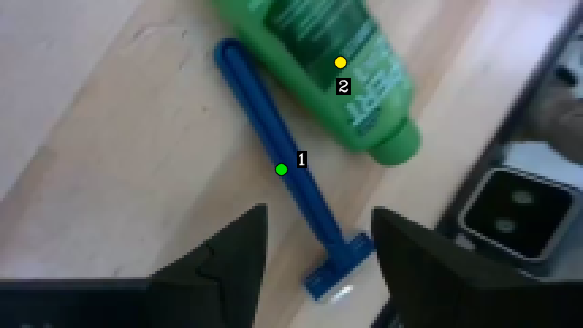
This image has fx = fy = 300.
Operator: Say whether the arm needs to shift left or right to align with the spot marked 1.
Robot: left
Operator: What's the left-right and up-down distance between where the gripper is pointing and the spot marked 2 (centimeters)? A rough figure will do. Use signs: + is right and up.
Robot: [0, 5]
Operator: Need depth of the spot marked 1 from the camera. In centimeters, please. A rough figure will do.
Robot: 11
